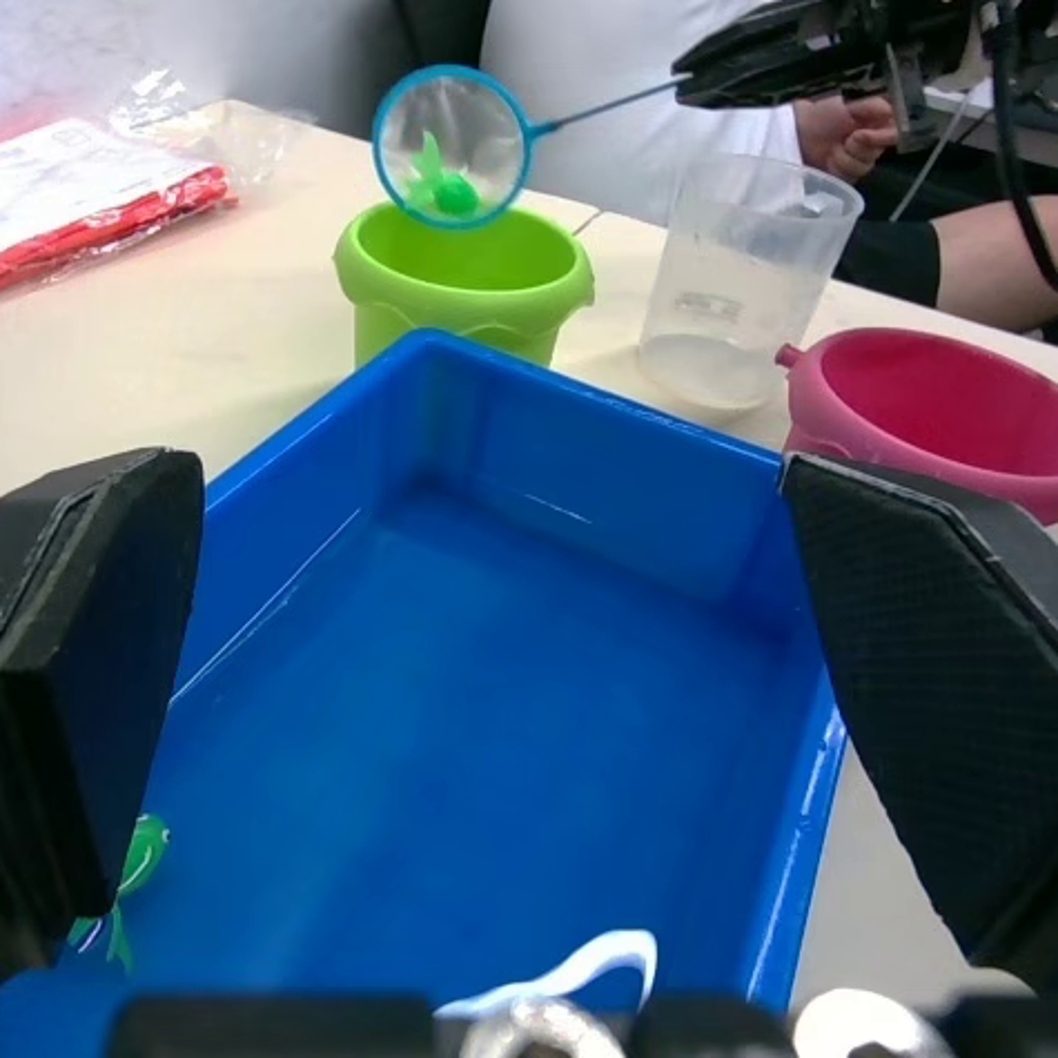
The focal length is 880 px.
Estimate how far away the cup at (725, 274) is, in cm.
42.0
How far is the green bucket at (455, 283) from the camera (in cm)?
34.9
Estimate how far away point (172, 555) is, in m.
0.087
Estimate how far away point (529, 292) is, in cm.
33.0
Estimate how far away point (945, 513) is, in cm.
7.0
